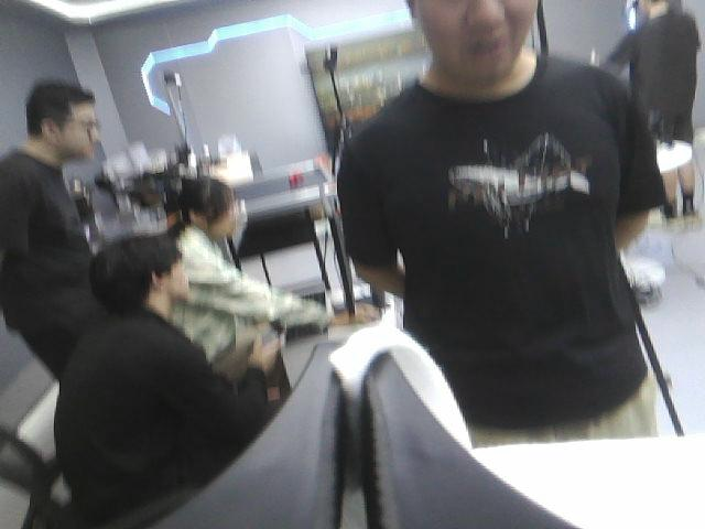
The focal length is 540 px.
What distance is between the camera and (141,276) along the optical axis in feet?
4.25

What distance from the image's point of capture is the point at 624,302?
783 mm

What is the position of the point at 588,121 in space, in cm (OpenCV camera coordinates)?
(29.6, -14.2, 67.5)

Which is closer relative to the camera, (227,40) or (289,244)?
(289,244)

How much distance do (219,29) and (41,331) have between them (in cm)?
290.1

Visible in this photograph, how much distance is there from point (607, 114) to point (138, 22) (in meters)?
3.82

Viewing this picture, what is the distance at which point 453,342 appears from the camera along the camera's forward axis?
80.0 centimetres

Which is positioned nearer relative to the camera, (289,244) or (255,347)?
(255,347)

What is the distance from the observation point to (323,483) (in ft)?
0.23

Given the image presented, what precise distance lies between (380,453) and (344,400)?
0.079 ft

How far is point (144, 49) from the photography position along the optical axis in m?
3.83

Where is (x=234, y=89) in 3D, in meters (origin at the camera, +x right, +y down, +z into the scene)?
(-0.803, -1.042, 3.854)

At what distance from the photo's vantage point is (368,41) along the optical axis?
3.77 meters

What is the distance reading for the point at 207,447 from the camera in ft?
4.45

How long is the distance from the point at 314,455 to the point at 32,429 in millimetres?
1533

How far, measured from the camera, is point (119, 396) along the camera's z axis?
1196 mm

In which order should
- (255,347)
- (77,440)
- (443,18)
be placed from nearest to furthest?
1. (443,18)
2. (77,440)
3. (255,347)
